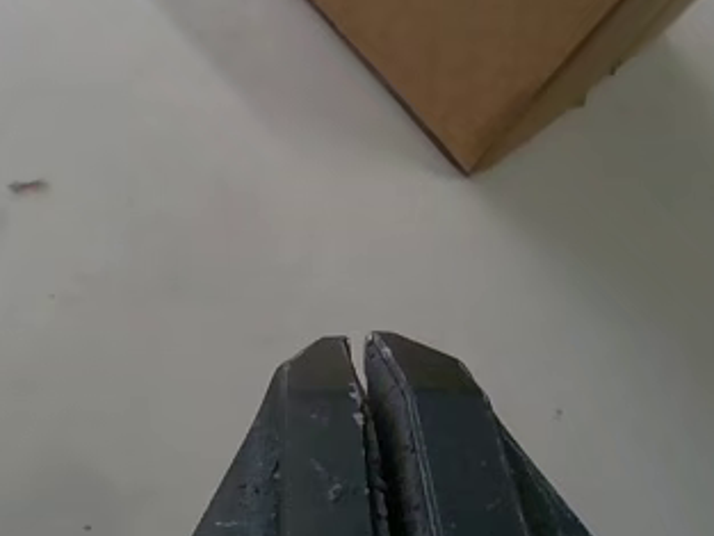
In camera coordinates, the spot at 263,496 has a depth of 6.9 cm.
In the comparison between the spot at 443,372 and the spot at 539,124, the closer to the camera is the spot at 443,372.
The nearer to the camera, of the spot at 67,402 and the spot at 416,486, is the spot at 416,486.
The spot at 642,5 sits 18.7 cm from the camera.
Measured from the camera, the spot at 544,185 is 21.1 cm away.
